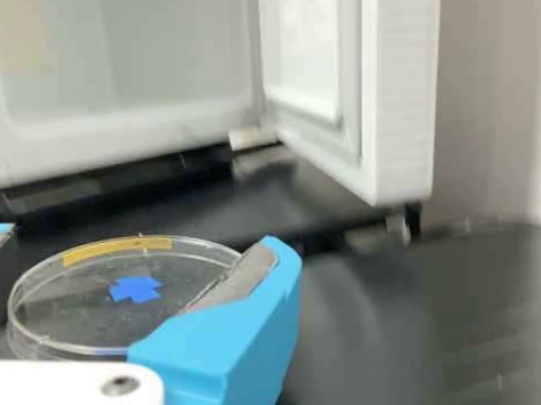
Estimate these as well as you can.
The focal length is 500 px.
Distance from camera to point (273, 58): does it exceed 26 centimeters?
yes

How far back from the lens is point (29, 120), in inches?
15.4 inches

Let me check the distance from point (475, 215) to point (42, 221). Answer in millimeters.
330 millimeters

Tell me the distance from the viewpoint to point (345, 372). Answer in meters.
0.182 meters

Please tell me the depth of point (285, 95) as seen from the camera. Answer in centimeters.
45.2 centimeters

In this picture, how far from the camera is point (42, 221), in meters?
0.378 meters

